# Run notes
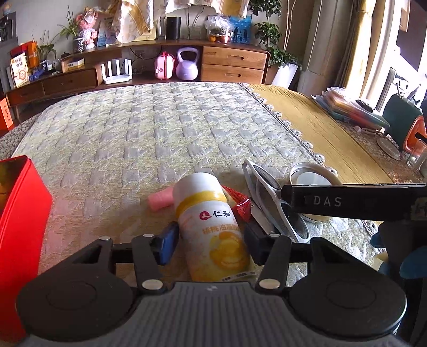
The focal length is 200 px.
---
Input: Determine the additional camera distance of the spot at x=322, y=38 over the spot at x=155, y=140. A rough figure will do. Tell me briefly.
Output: Roughly 872 mm.
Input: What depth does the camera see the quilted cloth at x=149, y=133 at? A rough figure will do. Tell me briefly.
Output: 286 mm.
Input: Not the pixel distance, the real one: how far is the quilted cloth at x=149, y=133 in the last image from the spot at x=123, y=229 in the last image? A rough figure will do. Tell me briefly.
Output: They're about 163 mm apart.
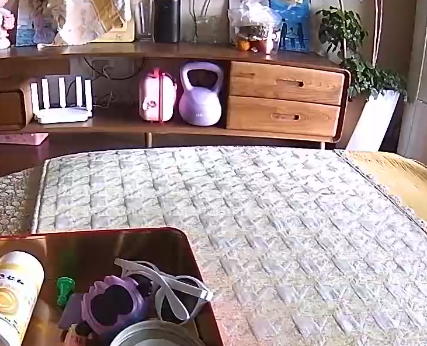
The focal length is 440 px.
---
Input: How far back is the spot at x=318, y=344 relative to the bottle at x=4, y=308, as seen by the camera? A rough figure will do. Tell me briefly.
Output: It's 84 mm farther away.
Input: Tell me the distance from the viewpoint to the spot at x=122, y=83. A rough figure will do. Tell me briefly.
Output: Around 2005 mm.
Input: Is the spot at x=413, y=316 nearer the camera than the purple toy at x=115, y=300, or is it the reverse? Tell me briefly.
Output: The purple toy at x=115, y=300 is closer.
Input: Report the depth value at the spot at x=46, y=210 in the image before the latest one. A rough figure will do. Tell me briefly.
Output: Maybe 162 mm.
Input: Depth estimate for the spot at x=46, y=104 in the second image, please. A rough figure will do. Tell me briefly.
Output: Depth: 1830 mm.
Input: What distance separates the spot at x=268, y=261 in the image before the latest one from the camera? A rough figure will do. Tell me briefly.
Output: Roughly 75 mm.
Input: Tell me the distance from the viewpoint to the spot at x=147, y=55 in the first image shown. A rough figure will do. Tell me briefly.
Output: Roughly 1479 mm.
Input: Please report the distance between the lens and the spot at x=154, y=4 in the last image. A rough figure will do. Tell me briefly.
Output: I'd estimate 1840 mm.
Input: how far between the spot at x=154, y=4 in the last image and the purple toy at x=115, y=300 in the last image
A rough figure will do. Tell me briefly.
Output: They're about 1763 mm apart.
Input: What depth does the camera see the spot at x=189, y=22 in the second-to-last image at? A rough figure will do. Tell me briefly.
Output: Maybe 1330 mm.
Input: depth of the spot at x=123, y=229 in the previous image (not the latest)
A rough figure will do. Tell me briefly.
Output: Approximately 171 mm.
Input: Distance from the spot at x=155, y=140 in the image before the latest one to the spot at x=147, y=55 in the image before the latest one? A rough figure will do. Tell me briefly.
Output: Best guess: 1662 mm.
